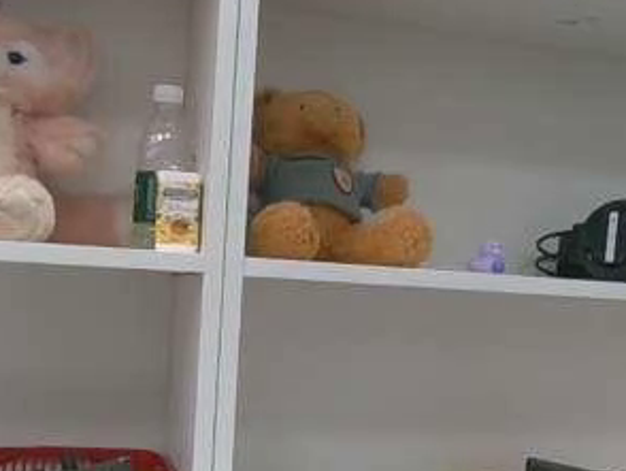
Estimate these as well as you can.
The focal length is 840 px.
How far does the camera sit from pixel (343, 273) (cm)?
Answer: The depth is 81.9cm.
Can you estimate how far pixel (601, 180) is from pixel (109, 69) (cm)?
Answer: Estimated: 68.7cm.
Pick the nearer of pixel (601, 180) and pixel (429, 239).
Answer: Pixel (429, 239), it seems.
Please compute the straight-line distance between pixel (343, 273) and pixel (546, 50). Answer in cm.
Answer: approx 54.3cm
Relative to the camera, is pixel (546, 50) farther off than pixel (109, 69)?
Answer: Yes.
